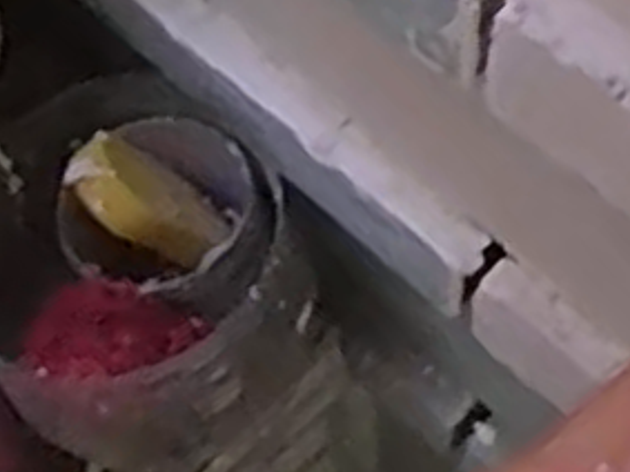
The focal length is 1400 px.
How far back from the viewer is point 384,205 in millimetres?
925

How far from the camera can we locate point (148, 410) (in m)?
0.97

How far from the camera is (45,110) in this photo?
1018 mm

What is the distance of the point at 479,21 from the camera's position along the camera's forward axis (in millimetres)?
661

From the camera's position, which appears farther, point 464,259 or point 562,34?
point 464,259

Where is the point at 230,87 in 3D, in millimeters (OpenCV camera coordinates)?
(-58, -103, 975)

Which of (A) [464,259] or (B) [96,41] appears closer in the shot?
(A) [464,259]

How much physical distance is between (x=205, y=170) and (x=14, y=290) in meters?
0.16

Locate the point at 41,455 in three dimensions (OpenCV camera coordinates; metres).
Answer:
(-0.199, 0.160, 1.049)

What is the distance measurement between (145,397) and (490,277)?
25.1 cm

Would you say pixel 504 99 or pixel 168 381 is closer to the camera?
pixel 504 99

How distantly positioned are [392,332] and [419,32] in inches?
21.78

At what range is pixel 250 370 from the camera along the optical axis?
98.7cm

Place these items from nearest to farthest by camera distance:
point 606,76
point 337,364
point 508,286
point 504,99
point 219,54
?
point 606,76
point 504,99
point 508,286
point 219,54
point 337,364

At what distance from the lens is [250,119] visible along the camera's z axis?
98.2 centimetres

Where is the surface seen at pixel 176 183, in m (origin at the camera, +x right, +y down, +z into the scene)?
(-0.098, -0.037, 1.006)

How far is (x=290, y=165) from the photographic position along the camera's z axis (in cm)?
97.4

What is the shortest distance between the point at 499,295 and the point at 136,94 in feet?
1.00

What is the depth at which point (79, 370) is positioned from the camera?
988mm

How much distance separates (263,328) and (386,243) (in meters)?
0.10

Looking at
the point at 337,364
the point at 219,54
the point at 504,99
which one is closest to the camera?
the point at 504,99

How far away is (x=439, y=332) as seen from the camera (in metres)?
1.21

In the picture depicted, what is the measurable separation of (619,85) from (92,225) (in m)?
0.49
